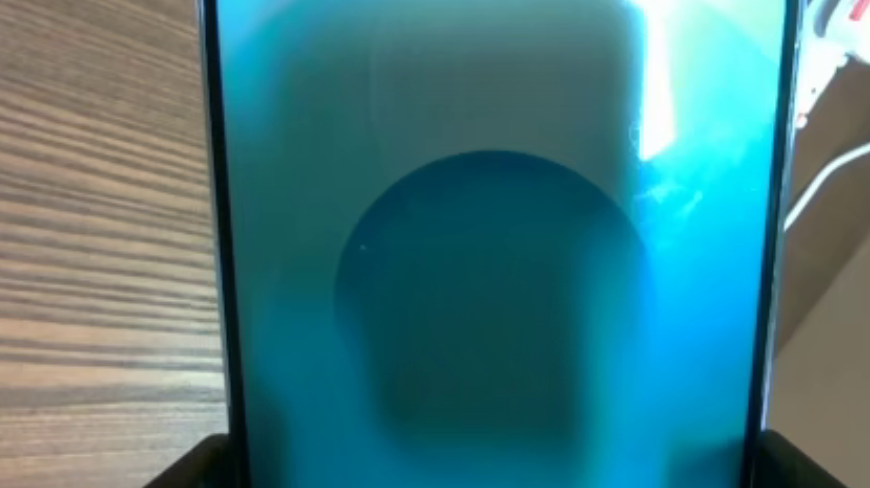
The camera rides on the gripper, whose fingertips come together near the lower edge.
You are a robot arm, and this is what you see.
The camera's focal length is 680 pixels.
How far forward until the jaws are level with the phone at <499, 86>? Looks like 7 mm.
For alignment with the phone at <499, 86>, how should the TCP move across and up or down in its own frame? The gripper should go 2 mm to the right and 53 mm up.
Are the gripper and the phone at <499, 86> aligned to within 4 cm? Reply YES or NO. NO
